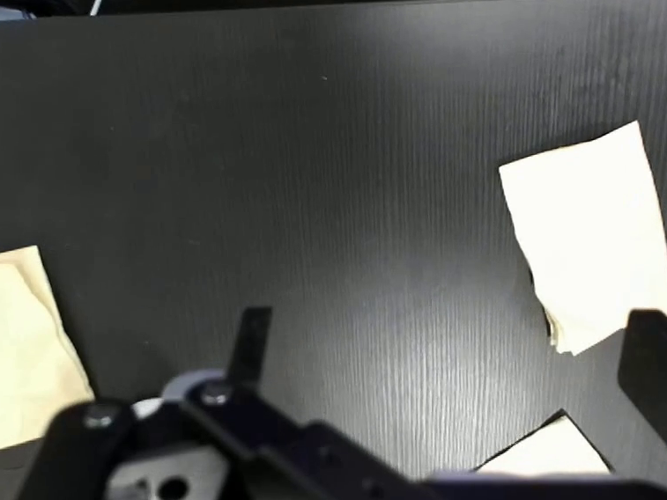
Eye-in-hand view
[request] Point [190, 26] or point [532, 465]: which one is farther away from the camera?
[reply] Point [532, 465] lies farther out.
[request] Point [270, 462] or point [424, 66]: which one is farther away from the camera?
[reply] Point [424, 66] lies farther out.
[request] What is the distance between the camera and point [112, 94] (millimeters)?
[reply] The camera is 471 mm from point [112, 94].
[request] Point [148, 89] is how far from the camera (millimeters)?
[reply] Close to 471 mm.
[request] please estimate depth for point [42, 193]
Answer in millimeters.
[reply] Maybe 494 mm.
